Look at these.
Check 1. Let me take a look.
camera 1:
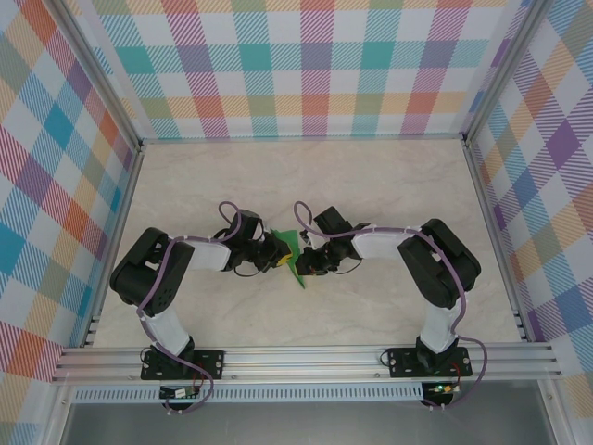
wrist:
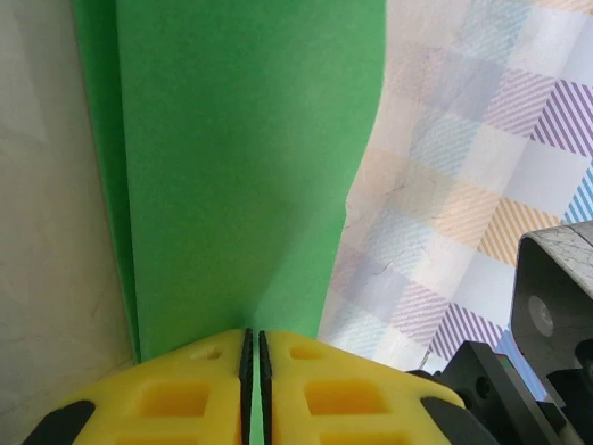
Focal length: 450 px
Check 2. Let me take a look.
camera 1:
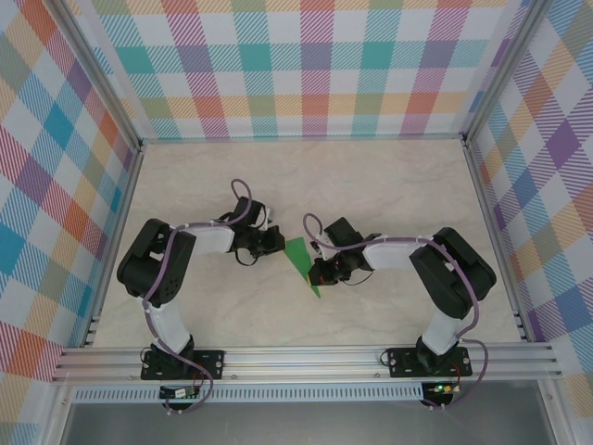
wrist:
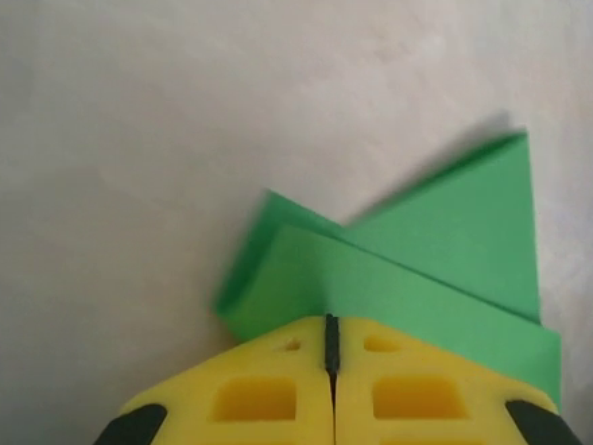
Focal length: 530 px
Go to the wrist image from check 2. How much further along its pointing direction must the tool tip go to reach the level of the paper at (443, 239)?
That'd be 0.022 m.
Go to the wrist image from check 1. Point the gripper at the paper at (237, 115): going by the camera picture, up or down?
Move up in the image.
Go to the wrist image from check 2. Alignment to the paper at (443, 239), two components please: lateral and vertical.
Slide 0.023 m right and 0.007 m up.
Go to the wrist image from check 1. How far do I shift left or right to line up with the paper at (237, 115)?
Around 0.003 m left.
